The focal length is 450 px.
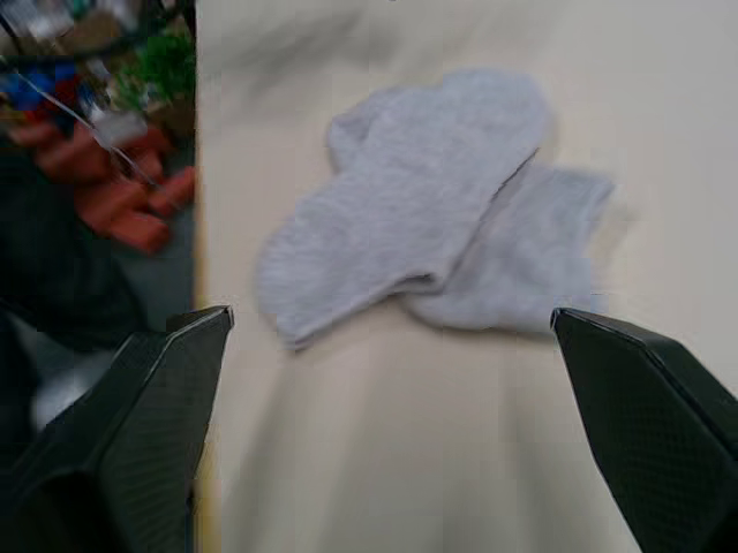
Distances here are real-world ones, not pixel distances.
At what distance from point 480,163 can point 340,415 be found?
5.11 inches

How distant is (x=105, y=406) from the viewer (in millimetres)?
60

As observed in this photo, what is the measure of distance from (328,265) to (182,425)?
129 millimetres

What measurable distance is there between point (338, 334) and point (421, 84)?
0.173 m

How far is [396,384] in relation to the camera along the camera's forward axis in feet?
0.514

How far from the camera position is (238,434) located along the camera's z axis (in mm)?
162

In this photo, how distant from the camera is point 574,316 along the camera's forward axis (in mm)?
98

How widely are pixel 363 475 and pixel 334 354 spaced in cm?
4.6

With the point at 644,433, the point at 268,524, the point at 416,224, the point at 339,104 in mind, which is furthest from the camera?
the point at 339,104

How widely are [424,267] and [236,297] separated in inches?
3.45

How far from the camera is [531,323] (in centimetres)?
15.2

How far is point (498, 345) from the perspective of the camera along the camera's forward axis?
0.153 metres

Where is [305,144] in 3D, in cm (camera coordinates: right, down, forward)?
(-4.0, -7.4, 27.3)

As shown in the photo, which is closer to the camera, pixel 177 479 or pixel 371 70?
pixel 177 479

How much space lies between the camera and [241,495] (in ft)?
0.484

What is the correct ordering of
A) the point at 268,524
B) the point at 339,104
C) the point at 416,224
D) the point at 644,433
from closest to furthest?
the point at 644,433, the point at 268,524, the point at 416,224, the point at 339,104

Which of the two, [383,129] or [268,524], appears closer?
[268,524]

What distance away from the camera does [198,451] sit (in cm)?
8.2

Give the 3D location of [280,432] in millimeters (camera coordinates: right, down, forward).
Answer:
(-32, 57, 159)

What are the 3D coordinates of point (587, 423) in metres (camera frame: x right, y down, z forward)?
(0.043, 0.031, 0.090)

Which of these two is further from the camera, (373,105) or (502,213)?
(373,105)

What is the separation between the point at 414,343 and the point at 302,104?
208mm

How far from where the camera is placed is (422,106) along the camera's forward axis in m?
0.252
